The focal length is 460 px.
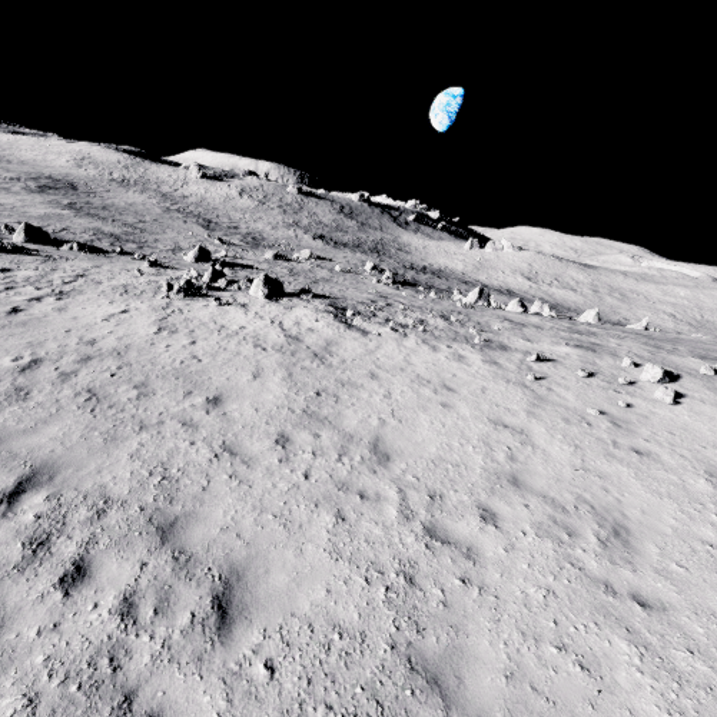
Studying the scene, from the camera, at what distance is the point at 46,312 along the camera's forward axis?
15849mm

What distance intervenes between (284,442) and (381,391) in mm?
3464

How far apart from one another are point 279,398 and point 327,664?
662 cm

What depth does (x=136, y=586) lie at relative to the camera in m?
5.72

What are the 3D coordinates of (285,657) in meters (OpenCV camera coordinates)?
(-0.79, 3.24, 5.03)

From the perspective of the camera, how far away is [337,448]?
9083mm

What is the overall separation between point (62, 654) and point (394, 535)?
13.7 feet

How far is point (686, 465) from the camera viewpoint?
893cm

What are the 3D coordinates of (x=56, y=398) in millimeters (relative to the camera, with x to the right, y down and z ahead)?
(-6461, 859, 9964)

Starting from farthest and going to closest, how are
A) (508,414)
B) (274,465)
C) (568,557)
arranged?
(508,414) → (274,465) → (568,557)

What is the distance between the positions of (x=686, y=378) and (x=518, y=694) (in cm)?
1201

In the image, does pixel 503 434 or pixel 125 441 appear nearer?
pixel 125 441

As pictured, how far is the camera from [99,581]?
5.72 meters

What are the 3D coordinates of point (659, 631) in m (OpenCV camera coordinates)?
(3.70, 3.37, 5.61)

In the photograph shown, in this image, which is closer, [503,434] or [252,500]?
[252,500]

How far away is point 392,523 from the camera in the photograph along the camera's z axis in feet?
23.6

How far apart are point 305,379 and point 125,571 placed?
6.80 m

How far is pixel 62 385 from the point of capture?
416 inches

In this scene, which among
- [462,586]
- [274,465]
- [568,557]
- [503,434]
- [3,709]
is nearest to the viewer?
[3,709]

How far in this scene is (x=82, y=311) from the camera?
16.5 metres

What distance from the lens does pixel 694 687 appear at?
16.4 feet

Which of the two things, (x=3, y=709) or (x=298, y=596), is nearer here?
(x=3, y=709)

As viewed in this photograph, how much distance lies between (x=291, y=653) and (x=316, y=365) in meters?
8.73
